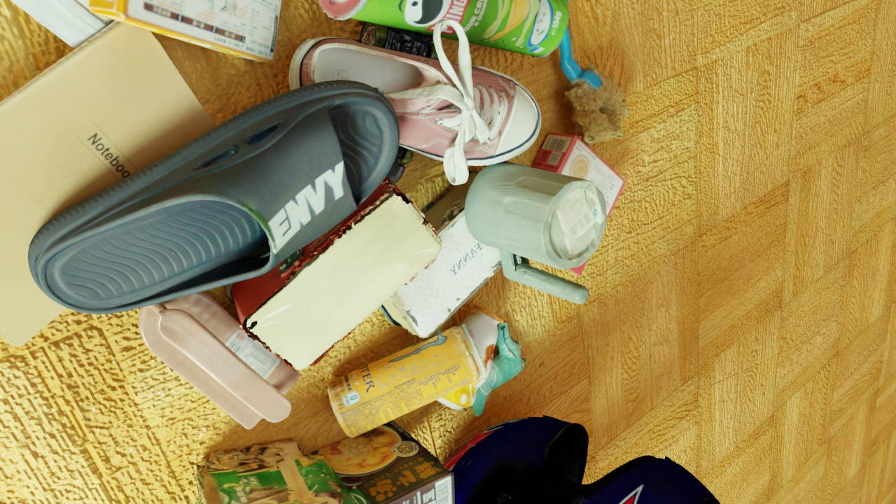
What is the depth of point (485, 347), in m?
0.654
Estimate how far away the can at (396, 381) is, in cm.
61.9
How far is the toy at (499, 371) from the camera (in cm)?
74.4
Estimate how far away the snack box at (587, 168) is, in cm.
72.6
